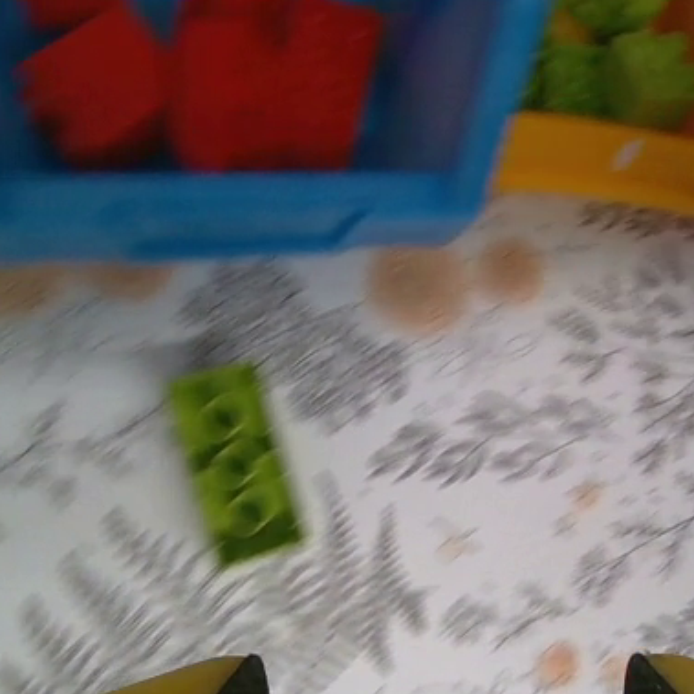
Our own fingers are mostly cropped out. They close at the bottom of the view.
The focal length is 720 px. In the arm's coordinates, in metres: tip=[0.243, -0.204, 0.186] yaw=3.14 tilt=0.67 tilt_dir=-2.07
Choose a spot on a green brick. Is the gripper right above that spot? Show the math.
Green brick: pixel (220, 416)
Going straight down, the gripper lands at: (274, 581)
Gap right in the picture ≈ -0.021 m
Gap up in the picture ≈ 0.056 m
Picture right, in the arm's axes = (cos(yaw), sin(yaw)) = (cos(3.14), sin(3.14)) = (-1.000, 0.002)
Picture up, in the arm's axes = (-sin(yaw), cos(yaw)) = (-0.002, -1.000)
Move = gap right × picture right + gap up × picture up = -0.021 × (-1.000, 0.002) + 0.056 × (-0.002, -1.000) = (0.021, -0.056) m
Goal = tip + move = (0.243, -0.204) + (0.021, -0.056) = (0.264, -0.260) m
Length of the move = √(0.021² + (-0.056)²) = 0.060 m
Lined up (within 0.02 m)? 0.060 ≥ 0.02, so no
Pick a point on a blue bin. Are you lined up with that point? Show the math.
Blue bin: pixel (456, 52)
Going straight down, the gripper lands at: (274, 581)
Gap right in the picture ≈ 0.040 m
Gap up in the picture ≈ 0.157 m
Picture right, in the arm's axes = (cos(yaw), sin(yaw)) = (cos(3.14), sin(3.14)) = (-1.000, 0.002)
Picture up, in the arm's axes = (-sin(yaw), cos(yaw)) = (-0.002, -1.000)
Move = gap right × picture right + gap up × picture up = 0.040 × (-1.000, 0.002) + 0.157 × (-0.002, -1.000) = (-0.040, -0.157) m
Goal = tip + move = (0.243, -0.204) + (-0.040, -0.157) = (0.203, -0.361) m
Length of the move = √((-0.040)² + (-0.157)²) = 0.162 m
Lined up (within 0.02 m)? 0.162 ≥ 0.02, so no
